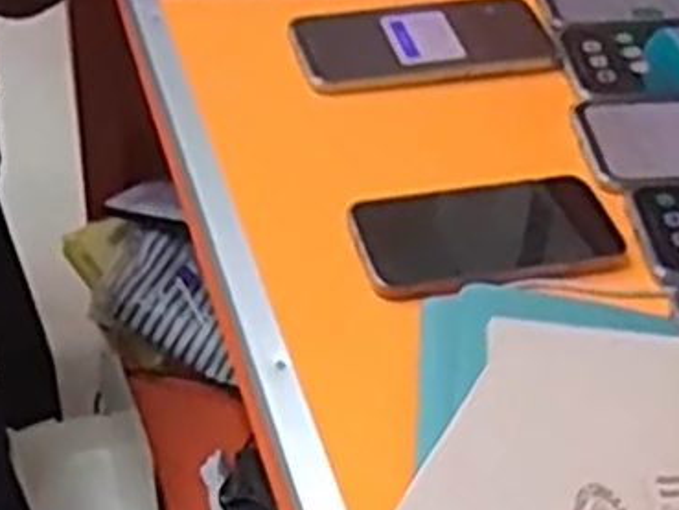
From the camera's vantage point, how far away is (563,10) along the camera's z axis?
0.880 metres

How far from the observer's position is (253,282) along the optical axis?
665 millimetres

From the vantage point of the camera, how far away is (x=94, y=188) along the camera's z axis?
159.1 cm

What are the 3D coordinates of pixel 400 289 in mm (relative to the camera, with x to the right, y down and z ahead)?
(33, 19, 674)

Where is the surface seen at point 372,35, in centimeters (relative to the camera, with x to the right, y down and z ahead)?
(2.2, -14.7, 83.5)

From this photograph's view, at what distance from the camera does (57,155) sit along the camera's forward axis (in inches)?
60.57

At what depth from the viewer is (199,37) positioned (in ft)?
2.738

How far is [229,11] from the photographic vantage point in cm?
84.9

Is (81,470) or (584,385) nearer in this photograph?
(584,385)

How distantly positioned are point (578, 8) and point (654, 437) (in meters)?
0.525

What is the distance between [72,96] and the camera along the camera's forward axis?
1.514 meters

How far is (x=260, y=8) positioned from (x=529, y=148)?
0.218m

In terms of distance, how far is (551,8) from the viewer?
0.881 m

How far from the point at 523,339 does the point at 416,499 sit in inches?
2.35

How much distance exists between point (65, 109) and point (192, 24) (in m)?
0.710

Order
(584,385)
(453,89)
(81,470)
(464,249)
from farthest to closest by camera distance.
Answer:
(81,470) > (453,89) > (464,249) > (584,385)

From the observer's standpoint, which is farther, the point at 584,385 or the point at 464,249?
the point at 464,249

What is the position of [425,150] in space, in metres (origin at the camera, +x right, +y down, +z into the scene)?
(0.052, -0.063, 0.756)

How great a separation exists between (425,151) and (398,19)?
13.4 cm

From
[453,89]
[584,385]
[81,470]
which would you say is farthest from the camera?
[81,470]

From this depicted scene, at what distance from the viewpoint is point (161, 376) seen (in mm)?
1454

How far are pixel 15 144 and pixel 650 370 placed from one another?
1.195 meters
